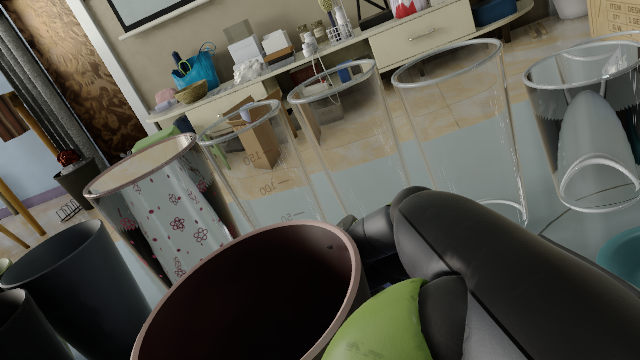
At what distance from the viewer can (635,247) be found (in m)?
0.218

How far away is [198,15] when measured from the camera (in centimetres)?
233.1

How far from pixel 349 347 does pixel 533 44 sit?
2211 millimetres

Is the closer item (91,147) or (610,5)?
(610,5)

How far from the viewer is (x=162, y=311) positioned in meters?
0.165

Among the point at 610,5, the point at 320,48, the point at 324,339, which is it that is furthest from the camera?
the point at 320,48

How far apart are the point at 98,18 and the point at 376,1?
1.534 metres

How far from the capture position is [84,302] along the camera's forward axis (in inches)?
11.11

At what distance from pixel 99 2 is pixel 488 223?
8.967 ft

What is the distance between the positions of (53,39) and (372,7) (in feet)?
5.925

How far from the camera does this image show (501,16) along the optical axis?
6.534 feet

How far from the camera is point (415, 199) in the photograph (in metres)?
0.127

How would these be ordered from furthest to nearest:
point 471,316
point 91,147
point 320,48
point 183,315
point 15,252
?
point 91,147 → point 15,252 → point 320,48 → point 183,315 → point 471,316

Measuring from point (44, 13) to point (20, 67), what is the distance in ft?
1.090

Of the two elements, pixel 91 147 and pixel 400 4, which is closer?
pixel 400 4

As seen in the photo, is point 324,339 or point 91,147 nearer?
point 324,339

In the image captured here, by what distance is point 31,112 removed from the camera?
2.507 metres

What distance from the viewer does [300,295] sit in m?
0.193

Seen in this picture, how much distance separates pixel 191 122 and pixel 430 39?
1272 mm

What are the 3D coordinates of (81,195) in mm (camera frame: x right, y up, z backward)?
(-1352, -88, -2413)

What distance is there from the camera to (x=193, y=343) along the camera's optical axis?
17.2 cm

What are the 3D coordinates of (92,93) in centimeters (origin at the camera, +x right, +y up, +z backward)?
(-136.6, 51.9, -255.5)

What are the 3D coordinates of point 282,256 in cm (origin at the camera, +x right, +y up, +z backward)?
(-1.6, -3.3, -18.6)
